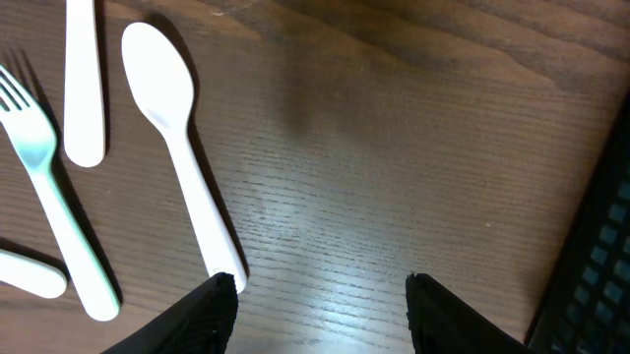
<question>How far must the end effector travel sideways and vertically to aim directly at the fork @ (25, 121)?
A: 162 mm to the left, then 23 mm down
B: 162 mm to the right, then 23 mm down
C: 162 mm to the left, then 23 mm up
D: 162 mm to the right, then 23 mm up</question>
<answer>C</answer>
<question>Could you estimate how far the white spoon @ (30, 274) is from the camera?
A: 199 mm
B: 330 mm</question>
<answer>A</answer>
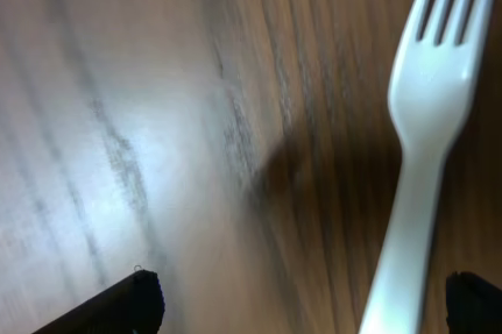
<question>How far must the end effector travel sideways and vertically to aim directly at the fork @ (440, 48)?
A: 45 mm to the left, then 51 mm up
B: 45 mm to the left, then 51 mm down
C: 45 mm to the right, then 51 mm up
D: 45 mm to the right, then 51 mm down</question>
<answer>C</answer>
<question>Could you estimate how far the fork @ (440, 48) is from the camera?
A: 56 mm
B: 27 mm
C: 119 mm</question>
<answer>C</answer>
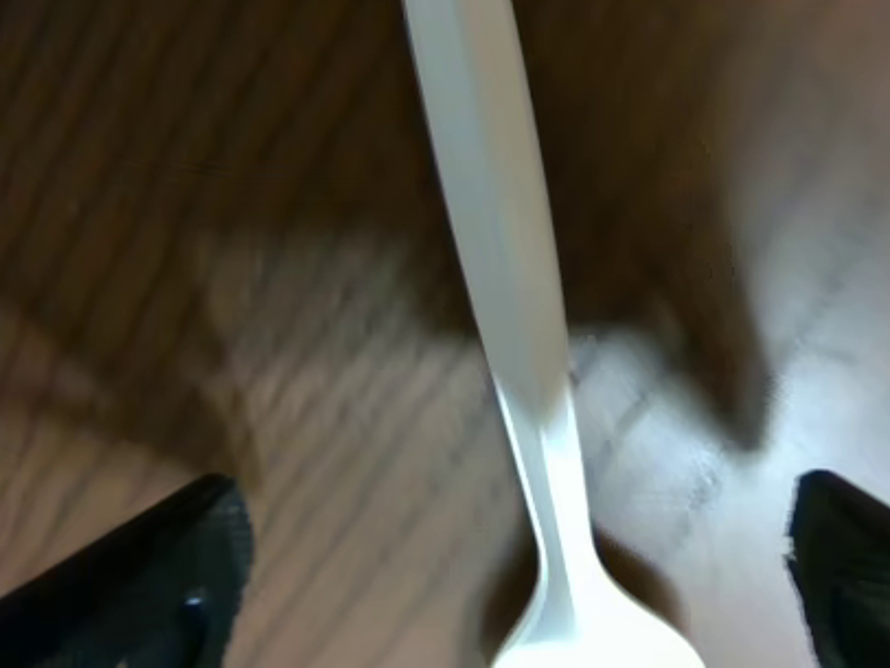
<question>How far must the end effector travel sideways and vertically to aim directly at the spoon @ (584, 625)?
A: 12 mm to the right, then 24 mm up
B: 12 mm to the right, then 24 mm down</question>
<answer>B</answer>
<question>Could you estimate how far the spoon @ (584, 625) is from the camera?
A: 178 mm
B: 109 mm</question>
<answer>B</answer>
